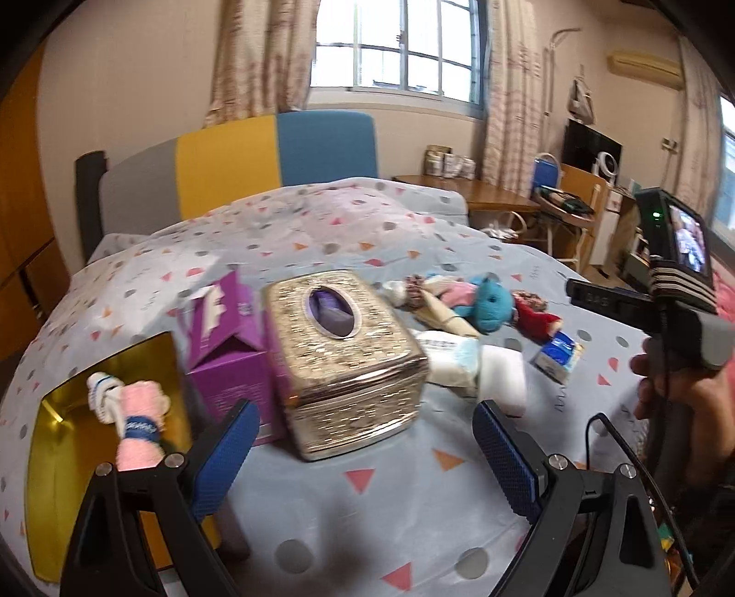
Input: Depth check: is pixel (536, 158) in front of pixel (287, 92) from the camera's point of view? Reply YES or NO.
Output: NO.
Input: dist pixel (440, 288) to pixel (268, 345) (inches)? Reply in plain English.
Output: My estimate is 11.3in.
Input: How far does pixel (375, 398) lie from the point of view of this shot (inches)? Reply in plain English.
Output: Depth: 8.4in.
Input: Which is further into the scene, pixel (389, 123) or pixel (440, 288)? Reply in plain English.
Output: Pixel (389, 123), I'd say.
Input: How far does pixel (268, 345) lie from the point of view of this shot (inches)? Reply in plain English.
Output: I'd say 9.2in.
